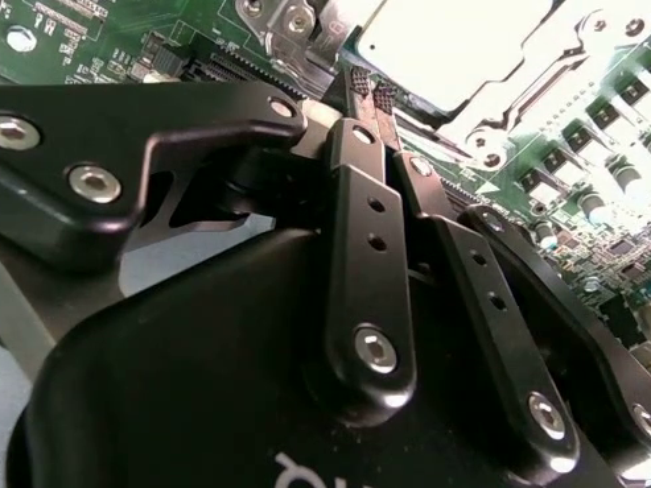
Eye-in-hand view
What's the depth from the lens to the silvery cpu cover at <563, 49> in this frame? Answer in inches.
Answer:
5.9
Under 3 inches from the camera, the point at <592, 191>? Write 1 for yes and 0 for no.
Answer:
0
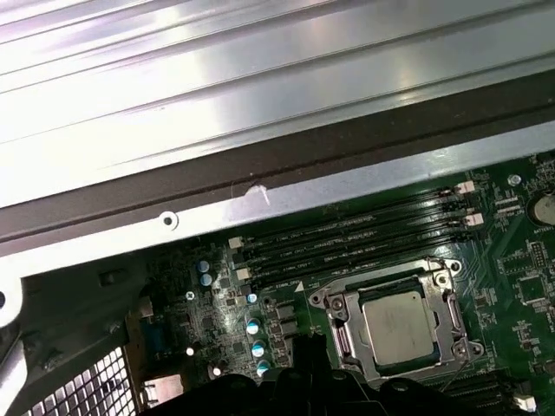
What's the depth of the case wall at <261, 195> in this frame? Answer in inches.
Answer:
3.3
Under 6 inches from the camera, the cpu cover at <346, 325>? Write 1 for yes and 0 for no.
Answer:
0
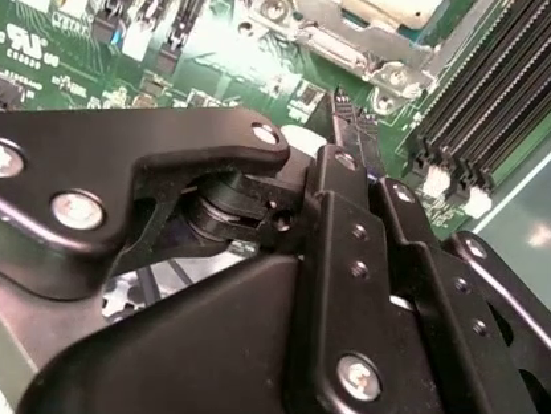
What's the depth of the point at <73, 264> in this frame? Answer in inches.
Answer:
2.8
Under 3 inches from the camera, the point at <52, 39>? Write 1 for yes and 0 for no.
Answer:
0
